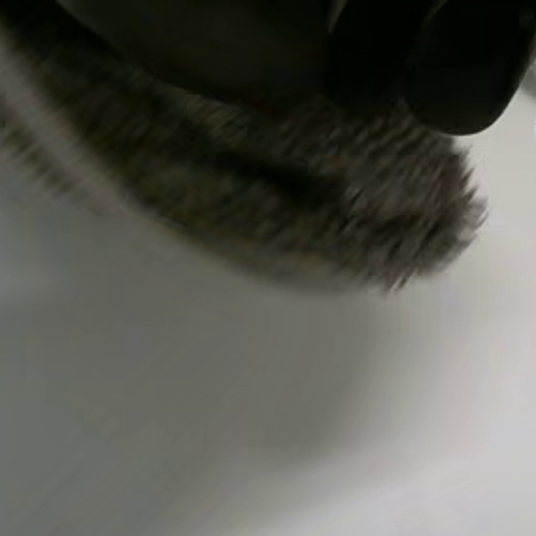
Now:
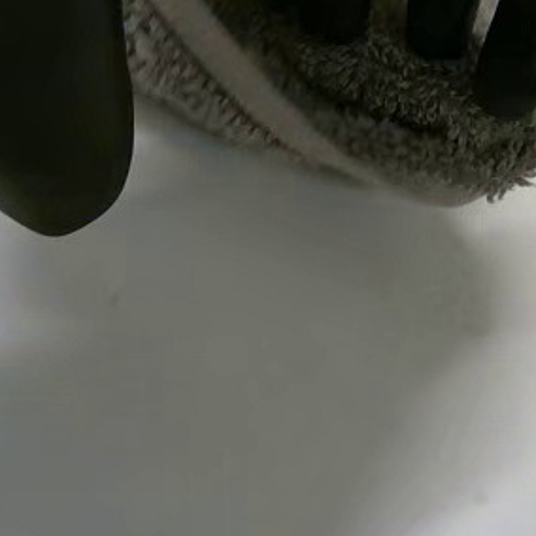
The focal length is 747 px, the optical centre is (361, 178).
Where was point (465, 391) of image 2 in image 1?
out of view
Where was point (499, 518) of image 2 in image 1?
out of view
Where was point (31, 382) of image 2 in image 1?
out of view
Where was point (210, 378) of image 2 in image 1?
out of view
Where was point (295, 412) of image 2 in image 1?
out of view
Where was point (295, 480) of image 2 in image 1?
out of view
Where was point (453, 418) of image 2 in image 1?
out of view
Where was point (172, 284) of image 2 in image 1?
out of view
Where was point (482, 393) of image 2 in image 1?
out of view
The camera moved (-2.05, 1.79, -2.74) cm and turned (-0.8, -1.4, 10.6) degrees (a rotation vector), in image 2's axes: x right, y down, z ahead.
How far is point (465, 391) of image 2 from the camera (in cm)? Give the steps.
Same point in image 1: out of view, so can't triangulate
Estimated depth ≈ 15.0 cm
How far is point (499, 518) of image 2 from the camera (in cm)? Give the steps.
Same point in image 1: out of view, so can't triangulate
Estimated depth ≈ 13.4 cm
